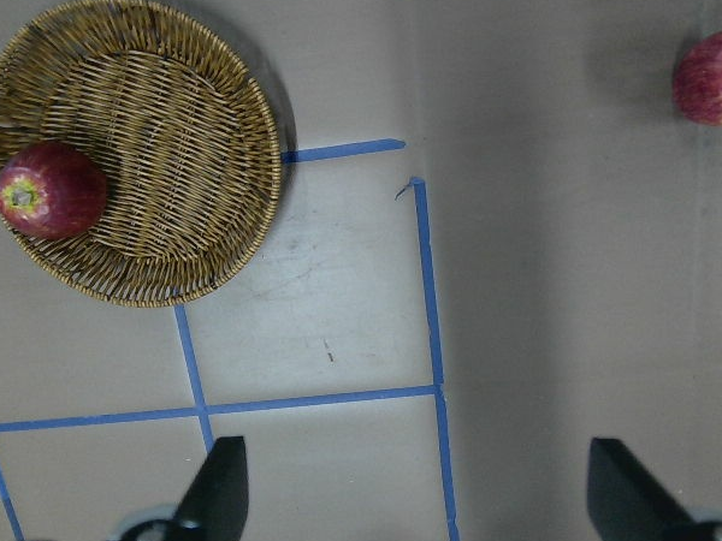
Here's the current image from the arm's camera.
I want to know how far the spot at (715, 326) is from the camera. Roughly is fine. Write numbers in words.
Fifty-one centimetres.
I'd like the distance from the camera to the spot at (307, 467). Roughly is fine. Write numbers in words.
Fifty-seven centimetres.
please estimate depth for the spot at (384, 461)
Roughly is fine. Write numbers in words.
Fifty-six centimetres.
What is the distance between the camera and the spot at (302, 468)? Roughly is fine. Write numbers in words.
Fifty-seven centimetres.
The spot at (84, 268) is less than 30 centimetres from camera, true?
No.
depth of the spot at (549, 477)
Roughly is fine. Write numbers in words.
Fifty-six centimetres.
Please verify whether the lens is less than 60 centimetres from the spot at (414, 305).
Yes.
